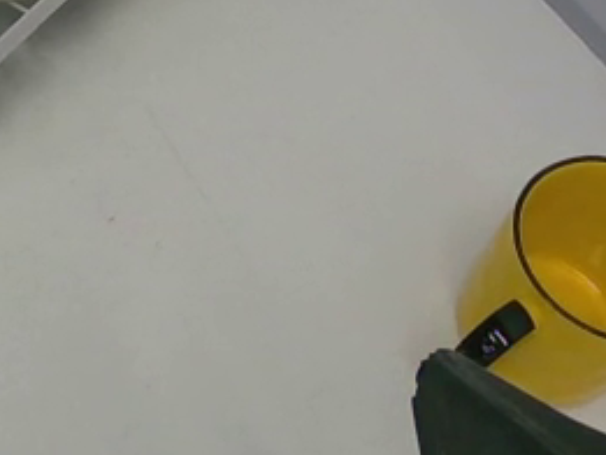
At what distance from the camera does the spot at (479, 384) appear? Answer in a sentence. -> That's 5.0 inches.
Tell me the distance from the viewpoint to the spot at (263, 326). Answer in a sentence. -> It's roughly 17.1 inches from the lens.
depth from camera for the spot at (349, 256)
Tell me briefly. -> Somewhere near 18.1 inches.
What is the distance between the camera and the spot at (579, 295)? Answer in a sentence. -> It's roughly 18.1 inches from the lens.
Find the real distance, not the image one, between the spot at (263, 326) and the spot at (10, 61). Tell me briefly. -> Roughly 8.2 inches.
